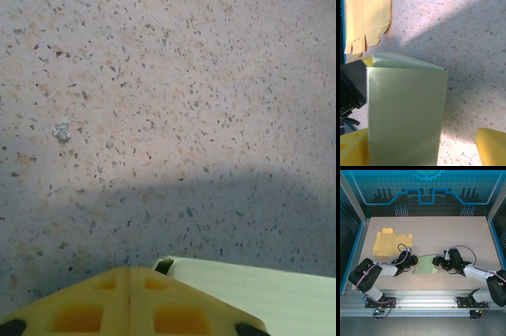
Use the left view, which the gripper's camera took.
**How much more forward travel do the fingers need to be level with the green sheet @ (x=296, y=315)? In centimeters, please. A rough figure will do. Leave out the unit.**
2

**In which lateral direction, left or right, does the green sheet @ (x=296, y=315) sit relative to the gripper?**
right

